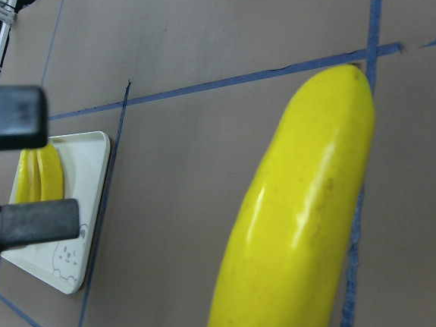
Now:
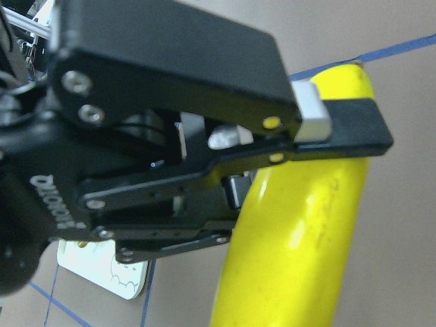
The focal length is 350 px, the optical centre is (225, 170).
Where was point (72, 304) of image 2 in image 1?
[14, 297]
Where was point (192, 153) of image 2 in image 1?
moved
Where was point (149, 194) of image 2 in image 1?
moved
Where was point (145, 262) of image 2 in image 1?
[85, 258]
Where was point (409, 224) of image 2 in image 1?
hidden
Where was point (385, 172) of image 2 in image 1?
hidden
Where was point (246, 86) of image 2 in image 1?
moved
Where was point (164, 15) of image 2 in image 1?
moved
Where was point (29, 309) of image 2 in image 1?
out of view
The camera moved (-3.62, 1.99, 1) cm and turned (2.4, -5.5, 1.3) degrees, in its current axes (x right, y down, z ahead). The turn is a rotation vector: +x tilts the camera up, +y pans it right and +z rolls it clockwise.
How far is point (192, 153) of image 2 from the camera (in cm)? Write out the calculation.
Same point in image 1: it moved, so can't triangulate
Estimated depth ≈ 12.0 cm
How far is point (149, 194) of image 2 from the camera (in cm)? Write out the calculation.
Same point in image 1: it moved, so can't triangulate
Estimated depth ≈ 12.1 cm
